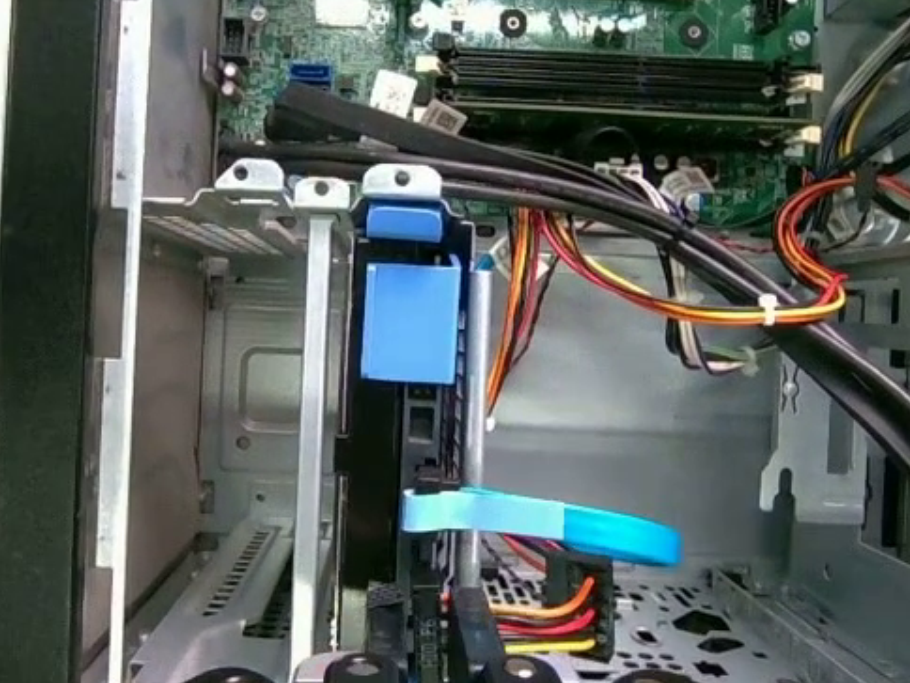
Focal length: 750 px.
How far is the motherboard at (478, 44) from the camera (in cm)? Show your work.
Physical size: about 24.1 cm
Endpoints: (222, 44), (813, 44)
Apparent size = 813 - 222 = 591 px
Distance = focal length * physical size / apparent size = 750 * 24.1 / 591 = 30.6 cm
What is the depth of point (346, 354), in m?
0.17
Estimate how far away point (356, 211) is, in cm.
17.0
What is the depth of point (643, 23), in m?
0.30
